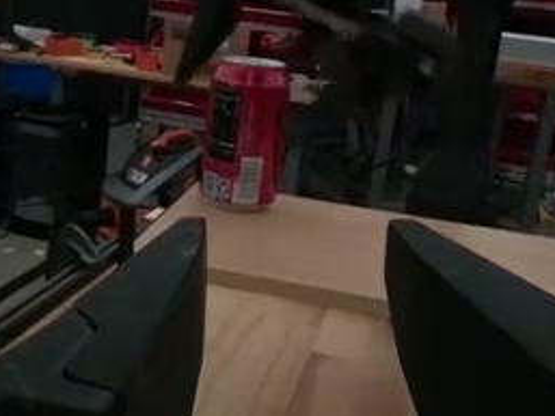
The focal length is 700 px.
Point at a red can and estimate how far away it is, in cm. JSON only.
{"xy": [249, 87], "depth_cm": 55.8}
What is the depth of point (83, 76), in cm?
330.3
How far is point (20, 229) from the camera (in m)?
3.11
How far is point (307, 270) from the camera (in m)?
0.47
